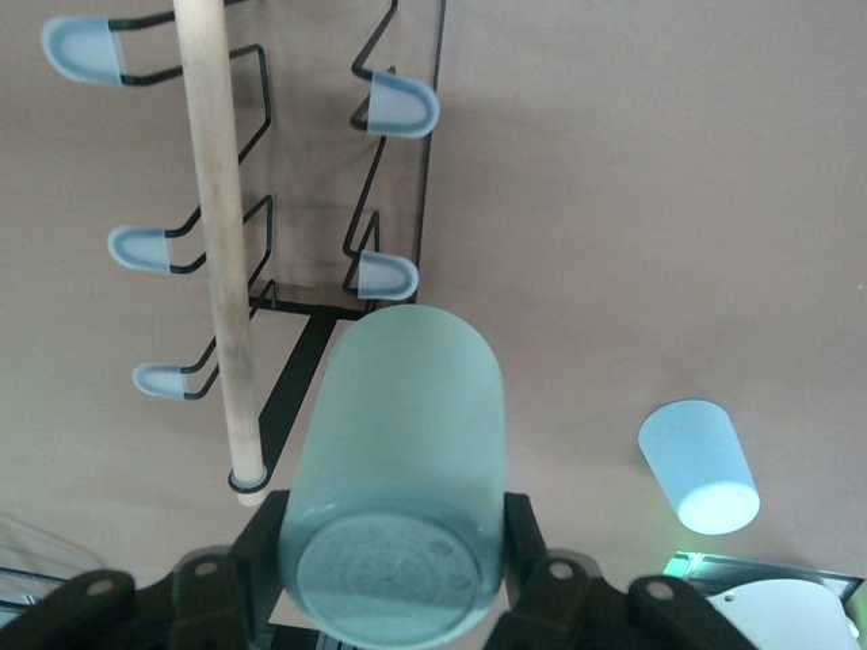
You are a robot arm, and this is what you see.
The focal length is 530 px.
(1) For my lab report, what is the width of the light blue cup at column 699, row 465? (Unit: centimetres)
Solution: 6.7 centimetres.
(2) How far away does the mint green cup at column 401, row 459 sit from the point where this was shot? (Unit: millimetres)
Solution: 132 millimetres.
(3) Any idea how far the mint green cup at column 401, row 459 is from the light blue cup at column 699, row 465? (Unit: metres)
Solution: 0.333 metres.
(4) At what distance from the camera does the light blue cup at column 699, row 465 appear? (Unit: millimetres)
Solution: 386 millimetres.
